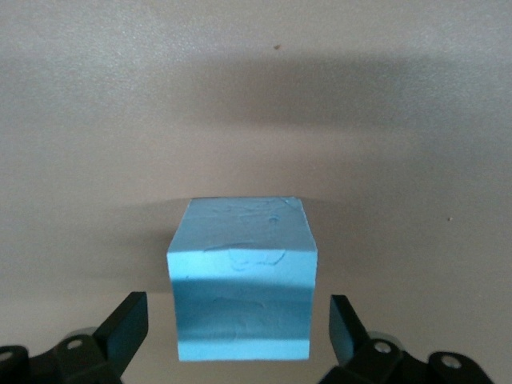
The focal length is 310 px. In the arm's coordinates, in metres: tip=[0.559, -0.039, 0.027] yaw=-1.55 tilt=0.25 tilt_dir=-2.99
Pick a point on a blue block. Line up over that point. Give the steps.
Blue block: at (240, 276)
Going straight down, the gripper lands at: (239, 312)
Offset right in the image ≈ 0.003 m
Offset up in the image ≈ 0.044 m
Image right, in the arm's axes = (cos(yaw), sin(yaw)) = (cos(-1.55), sin(-1.55)) = (0.021, -1.000)
Image up, in the arm's axes = (-sin(yaw), cos(yaw)) = (1.000, 0.021)
Move = offset right × image right + offset up × image up = 0.003 × (0.021, -1.000) + 0.044 × (1.000, 0.021) = (0.044, -0.002) m
New position = tip + move = (0.559, -0.039) + (0.044, -0.002) = (0.603, -0.041) m
Distance to move = √(0.044² + (-0.002)²) = 0.044 m
Lined up to begin with (within 0.02 m)? 0.044 ≥ 0.02, so no
